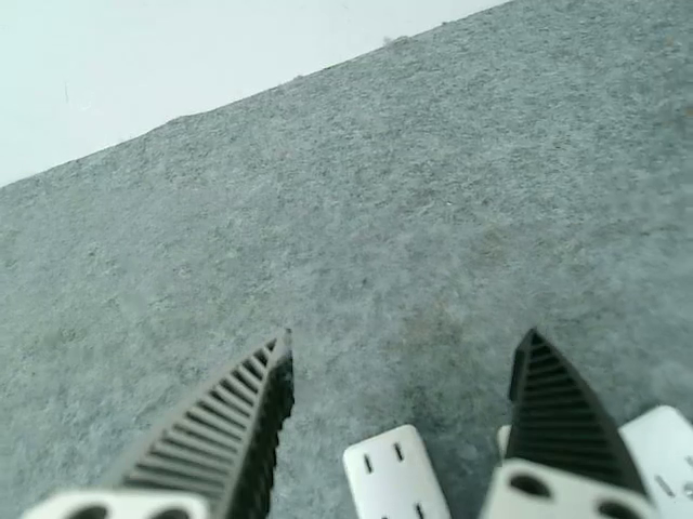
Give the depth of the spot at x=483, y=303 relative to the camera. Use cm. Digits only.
22.1
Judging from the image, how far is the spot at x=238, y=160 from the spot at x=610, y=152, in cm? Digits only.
21.9
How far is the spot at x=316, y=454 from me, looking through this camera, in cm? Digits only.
19.7
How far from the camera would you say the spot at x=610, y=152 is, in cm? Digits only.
26.0
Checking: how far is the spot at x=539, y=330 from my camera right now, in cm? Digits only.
20.8
